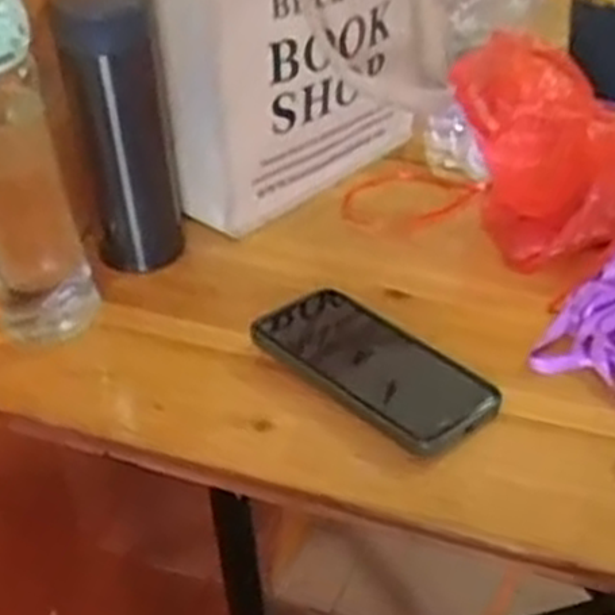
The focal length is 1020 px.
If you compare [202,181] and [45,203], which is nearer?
[45,203]

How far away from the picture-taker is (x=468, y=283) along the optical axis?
0.739m

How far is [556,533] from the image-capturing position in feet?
1.762

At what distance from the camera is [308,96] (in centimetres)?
79.3

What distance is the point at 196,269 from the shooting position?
768 mm

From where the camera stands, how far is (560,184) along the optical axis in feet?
2.654

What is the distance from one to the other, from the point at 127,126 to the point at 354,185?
225mm

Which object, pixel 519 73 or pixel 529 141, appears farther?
pixel 529 141

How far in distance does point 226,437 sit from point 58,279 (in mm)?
197

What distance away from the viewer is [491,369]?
2.135 ft

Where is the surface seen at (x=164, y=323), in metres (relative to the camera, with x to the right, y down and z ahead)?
(-0.100, 0.012, 0.722)

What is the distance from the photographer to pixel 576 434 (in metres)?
0.605

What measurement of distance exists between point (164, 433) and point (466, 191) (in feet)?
1.162

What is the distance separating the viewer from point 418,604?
1.425 meters

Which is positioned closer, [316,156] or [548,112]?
[548,112]

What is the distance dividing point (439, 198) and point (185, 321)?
254mm

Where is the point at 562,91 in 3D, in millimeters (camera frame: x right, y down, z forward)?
(175, -147, 702)

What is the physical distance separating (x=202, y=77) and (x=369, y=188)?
0.587 feet

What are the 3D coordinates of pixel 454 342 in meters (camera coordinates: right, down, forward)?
(0.100, 0.024, 0.684)

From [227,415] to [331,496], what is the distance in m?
0.099

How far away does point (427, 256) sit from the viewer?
0.786m

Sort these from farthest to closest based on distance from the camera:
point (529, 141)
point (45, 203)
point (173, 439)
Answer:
point (529, 141) > point (45, 203) > point (173, 439)

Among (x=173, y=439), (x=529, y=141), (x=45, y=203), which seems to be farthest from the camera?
(x=529, y=141)
